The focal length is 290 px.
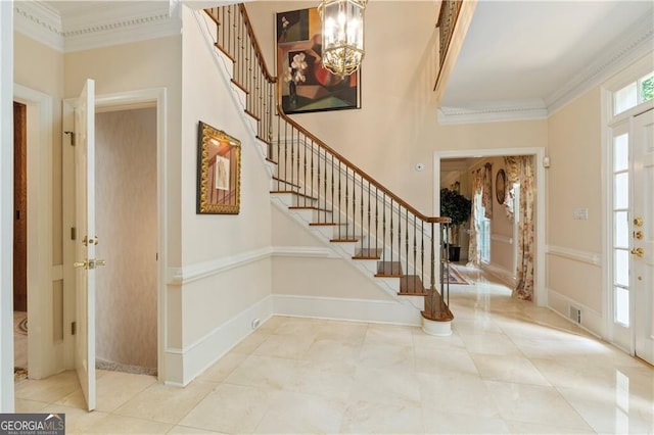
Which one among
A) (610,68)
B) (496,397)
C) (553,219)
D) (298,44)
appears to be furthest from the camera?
(298,44)

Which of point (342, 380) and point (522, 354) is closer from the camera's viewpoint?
point (342, 380)

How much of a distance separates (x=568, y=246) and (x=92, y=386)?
4.88 m

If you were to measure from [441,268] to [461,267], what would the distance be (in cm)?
491

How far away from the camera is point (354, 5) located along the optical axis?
2135 mm

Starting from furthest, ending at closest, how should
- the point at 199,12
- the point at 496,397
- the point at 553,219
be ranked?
the point at 553,219 → the point at 199,12 → the point at 496,397

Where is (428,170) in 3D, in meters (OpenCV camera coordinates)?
(1.54, -0.72, 4.39)

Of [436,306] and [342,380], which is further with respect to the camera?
[436,306]

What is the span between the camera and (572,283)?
3.51 m

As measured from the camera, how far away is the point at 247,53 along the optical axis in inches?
158

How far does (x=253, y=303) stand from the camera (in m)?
3.29

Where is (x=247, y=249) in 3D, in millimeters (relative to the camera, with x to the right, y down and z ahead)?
(-869, 353, 3182)

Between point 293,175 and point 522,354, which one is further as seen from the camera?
point 293,175

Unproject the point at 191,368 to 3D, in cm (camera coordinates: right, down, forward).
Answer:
(-105, 117, 224)

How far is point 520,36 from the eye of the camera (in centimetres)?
261

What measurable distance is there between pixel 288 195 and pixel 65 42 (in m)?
2.43

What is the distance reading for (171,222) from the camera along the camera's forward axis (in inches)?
86.0

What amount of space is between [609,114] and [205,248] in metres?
4.12

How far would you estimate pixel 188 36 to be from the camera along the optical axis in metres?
2.25

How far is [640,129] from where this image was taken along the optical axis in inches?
102

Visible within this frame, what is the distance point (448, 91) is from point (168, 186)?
3471 millimetres

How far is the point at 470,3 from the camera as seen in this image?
2.48m

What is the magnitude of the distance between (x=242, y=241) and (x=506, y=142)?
3900 mm
